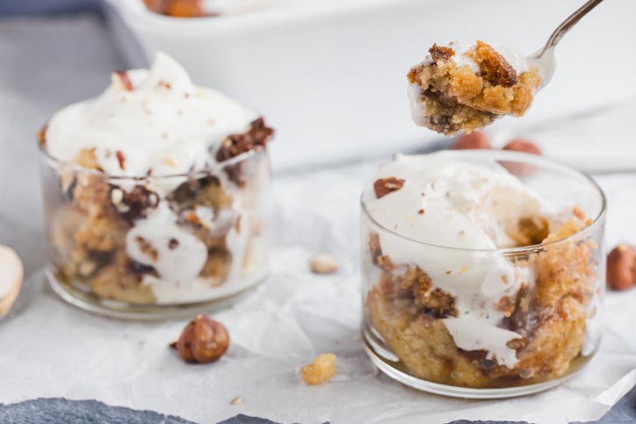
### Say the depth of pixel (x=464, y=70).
44.0 centimetres

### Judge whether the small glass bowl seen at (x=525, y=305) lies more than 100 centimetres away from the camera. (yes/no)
no

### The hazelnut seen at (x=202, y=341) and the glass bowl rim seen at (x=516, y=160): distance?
11.7 centimetres

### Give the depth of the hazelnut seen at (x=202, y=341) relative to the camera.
48.3 centimetres

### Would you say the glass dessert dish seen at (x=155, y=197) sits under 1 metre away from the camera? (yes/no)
yes

